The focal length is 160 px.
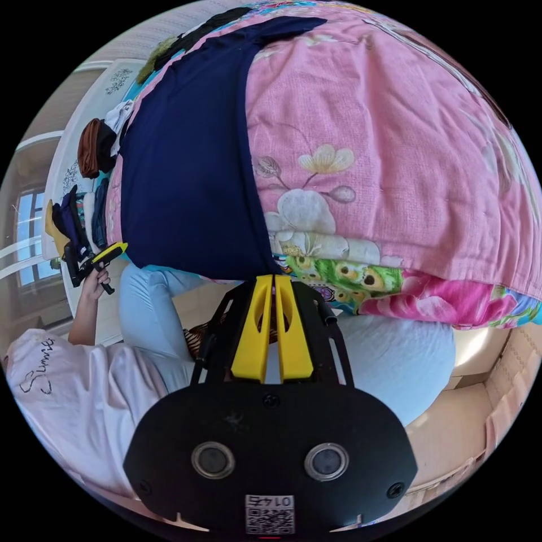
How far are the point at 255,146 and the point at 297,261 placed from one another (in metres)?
0.11

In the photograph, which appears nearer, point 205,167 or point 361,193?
point 361,193

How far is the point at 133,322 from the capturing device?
30.2 centimetres

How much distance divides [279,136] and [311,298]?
12.8 centimetres

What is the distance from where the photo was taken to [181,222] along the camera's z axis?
179 millimetres

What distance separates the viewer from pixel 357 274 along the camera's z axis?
0.12 metres

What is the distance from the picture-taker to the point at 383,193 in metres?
0.08

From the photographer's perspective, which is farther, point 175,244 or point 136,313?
point 136,313

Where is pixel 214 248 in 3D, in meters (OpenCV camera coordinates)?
(-0.062, -0.032, 0.173)

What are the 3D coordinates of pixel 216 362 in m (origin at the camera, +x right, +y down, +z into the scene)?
(-0.023, 0.037, 0.061)

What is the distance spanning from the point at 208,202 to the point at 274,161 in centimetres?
8.1

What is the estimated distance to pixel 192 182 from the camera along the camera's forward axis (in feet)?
0.48

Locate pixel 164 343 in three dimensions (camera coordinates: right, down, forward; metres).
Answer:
(-0.229, 0.146, 0.283)

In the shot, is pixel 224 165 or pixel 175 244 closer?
pixel 224 165

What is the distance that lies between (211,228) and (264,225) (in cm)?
6.9

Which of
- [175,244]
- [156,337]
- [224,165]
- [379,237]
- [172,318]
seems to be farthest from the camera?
[172,318]

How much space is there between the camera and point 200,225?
0.547 feet

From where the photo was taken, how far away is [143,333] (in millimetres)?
288

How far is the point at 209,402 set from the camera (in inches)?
1.66

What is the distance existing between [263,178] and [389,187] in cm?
9.5

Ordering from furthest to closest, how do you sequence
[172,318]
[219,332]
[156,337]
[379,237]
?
[172,318], [156,337], [379,237], [219,332]

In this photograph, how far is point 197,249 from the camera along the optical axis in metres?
0.19
